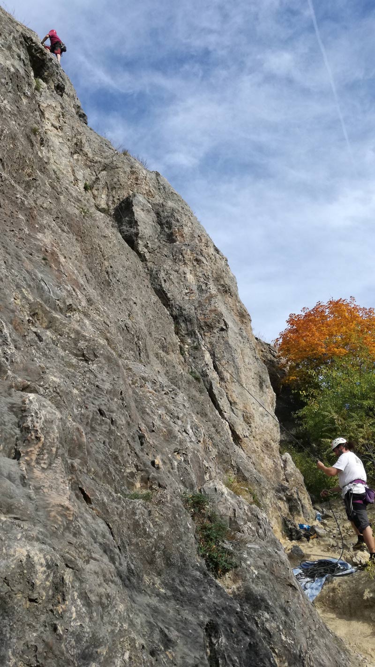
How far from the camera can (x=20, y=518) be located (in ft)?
10.0

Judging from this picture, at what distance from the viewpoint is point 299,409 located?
79.2 ft

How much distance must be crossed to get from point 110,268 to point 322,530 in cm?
822

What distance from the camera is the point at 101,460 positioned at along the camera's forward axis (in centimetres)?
482

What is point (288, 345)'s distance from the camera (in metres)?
26.1

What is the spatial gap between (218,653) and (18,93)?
9.96m

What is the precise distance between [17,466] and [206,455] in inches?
183

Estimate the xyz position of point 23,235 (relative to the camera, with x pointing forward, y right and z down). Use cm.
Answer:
(721, -252, -152)

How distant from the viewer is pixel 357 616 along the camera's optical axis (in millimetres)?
6820

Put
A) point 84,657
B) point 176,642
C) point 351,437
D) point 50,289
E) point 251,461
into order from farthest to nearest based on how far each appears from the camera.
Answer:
point 351,437, point 251,461, point 50,289, point 176,642, point 84,657

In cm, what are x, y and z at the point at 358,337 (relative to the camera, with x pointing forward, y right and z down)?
(2420, 882, 22)

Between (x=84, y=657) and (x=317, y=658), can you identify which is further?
(x=317, y=658)

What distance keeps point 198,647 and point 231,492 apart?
113 inches

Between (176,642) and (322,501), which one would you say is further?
(322,501)

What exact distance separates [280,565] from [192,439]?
245 cm

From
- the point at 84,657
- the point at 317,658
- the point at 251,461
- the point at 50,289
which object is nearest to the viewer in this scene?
the point at 84,657

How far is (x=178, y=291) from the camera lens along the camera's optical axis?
1330 cm

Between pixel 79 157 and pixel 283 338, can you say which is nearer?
pixel 79 157

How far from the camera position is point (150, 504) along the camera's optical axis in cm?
488

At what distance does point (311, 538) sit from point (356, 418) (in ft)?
20.6

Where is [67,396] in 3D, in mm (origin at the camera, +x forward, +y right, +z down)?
(4863, -1248, 652)

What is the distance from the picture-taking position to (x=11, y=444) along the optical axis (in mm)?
3723

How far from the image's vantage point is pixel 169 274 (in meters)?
13.4
